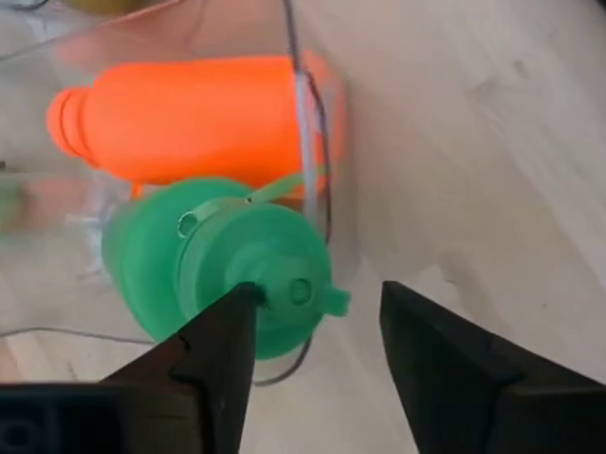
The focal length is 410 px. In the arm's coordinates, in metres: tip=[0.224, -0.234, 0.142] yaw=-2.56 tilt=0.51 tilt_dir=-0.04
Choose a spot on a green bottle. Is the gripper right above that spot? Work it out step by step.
Green bottle: pixel (207, 273)
Where the gripper would land: (316, 297)
Offset right in the image: about -0.028 m
Offset up in the image: about 0.007 m
Image right, in the arm's axes = (cos(yaw), sin(yaw)) = (cos(-2.56), sin(-2.56)) = (-0.836, -0.549)
Image up, in the arm's axes = (-sin(yaw), cos(yaw)) = (0.549, -0.836)
Move = offset right * image right + offset up * image up = -0.028 * (-0.836, -0.549) + 0.007 * (0.549, -0.836) = (0.027, 0.010) m
New position = tip + move = (0.224, -0.234) + (0.027, 0.010) = (0.251, -0.224) m
Distance to move = sqrt(0.027^2 + 0.010^2) = 0.029 m
Lined up (within 0.02 m)? 0.029 >= 0.02, so no
